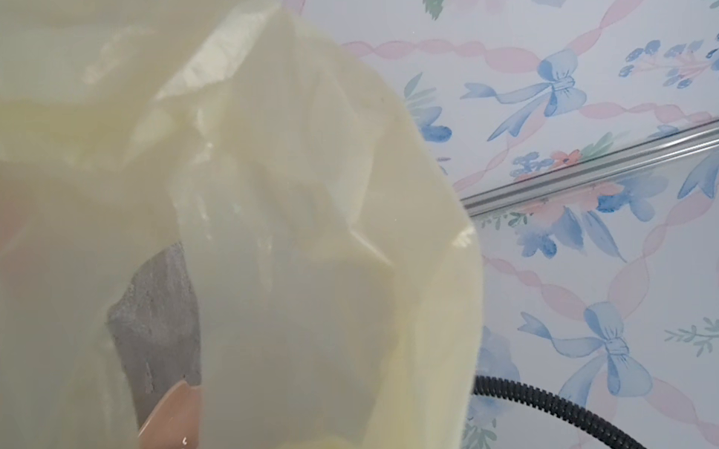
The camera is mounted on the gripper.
Query: How far does the spot at pixel (604,235) lie from the point of view of this shot?
Result: ~925 millimetres
Query: Give the depth of the spot at pixel (673,423) relative to the camera.
Result: ~795 millimetres
Query: Which is closer to the camera if you compare the spot at pixel (463,23) and the spot at pixel (474,107)?
Result: The spot at pixel (463,23)
